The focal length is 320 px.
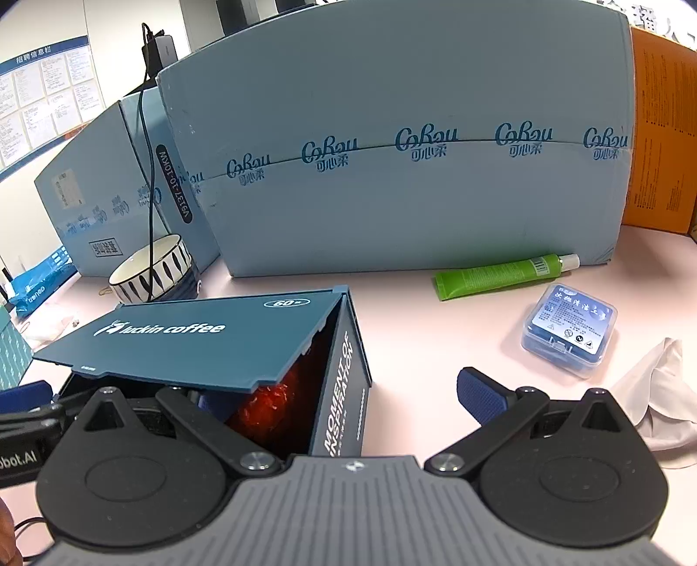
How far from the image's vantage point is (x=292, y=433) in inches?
6.75

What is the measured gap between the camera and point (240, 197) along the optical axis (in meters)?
0.323

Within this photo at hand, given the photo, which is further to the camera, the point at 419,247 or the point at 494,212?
the point at 419,247

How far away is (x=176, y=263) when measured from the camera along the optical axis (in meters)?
0.327

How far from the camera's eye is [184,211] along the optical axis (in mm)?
393

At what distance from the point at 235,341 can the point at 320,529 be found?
9.6 cm

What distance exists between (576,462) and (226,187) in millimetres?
356

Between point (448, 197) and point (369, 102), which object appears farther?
point (448, 197)

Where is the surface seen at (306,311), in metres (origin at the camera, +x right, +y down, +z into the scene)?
(-0.021, 0.010, 0.147)

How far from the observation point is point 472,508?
0.142 feet

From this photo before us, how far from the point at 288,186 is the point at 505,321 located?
24.0 centimetres

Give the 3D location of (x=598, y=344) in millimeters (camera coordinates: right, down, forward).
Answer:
(185, 41, 189)

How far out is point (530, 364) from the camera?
22.2cm

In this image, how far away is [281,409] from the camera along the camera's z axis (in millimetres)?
168

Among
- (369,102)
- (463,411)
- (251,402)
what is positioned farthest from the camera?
(369,102)

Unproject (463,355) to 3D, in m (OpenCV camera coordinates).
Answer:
(0.089, 0.053, 0.245)

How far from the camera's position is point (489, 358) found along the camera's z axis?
0.776 ft

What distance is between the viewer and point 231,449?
6.1cm

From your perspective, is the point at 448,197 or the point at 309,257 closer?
the point at 448,197

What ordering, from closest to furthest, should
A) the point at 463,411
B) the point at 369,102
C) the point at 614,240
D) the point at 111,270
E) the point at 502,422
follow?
the point at 502,422, the point at 463,411, the point at 369,102, the point at 614,240, the point at 111,270

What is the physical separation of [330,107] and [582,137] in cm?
22.8

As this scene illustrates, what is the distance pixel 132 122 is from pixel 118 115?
0.024m
